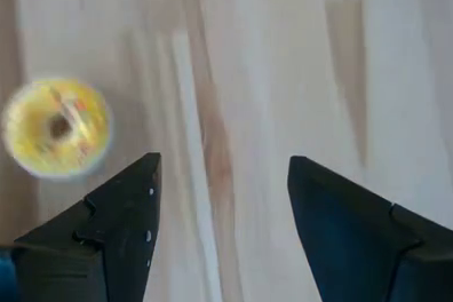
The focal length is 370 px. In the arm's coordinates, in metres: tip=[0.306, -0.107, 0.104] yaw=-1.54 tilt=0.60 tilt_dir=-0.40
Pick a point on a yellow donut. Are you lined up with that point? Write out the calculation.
Yellow donut: pixel (57, 117)
Spot straight below the gripper: (166, 179)
Gap right in the picture ≈ -0.059 m
Gap up in the picture ≈ 0.031 m
Picture right, in the arm's axes = (cos(yaw), sin(yaw)) = (cos(-1.54), sin(-1.54)) = (0.031, -1.000)
Picture up, in the arm's axes = (-sin(yaw), cos(yaw)) = (1.000, 0.031)
Move = gap right × picture right + gap up × picture up = -0.059 × (0.031, -1.000) + 0.031 × (1.000, 0.031) = (0.029, 0.060) m
New position = tip + move = (0.306, -0.107) + (0.029, 0.060) = (0.335, -0.047) m
Length of the move = √(0.029² + 0.060²) = 0.067 m
Lined up (within 0.02 m)? 0.067 ≥ 0.02, so no
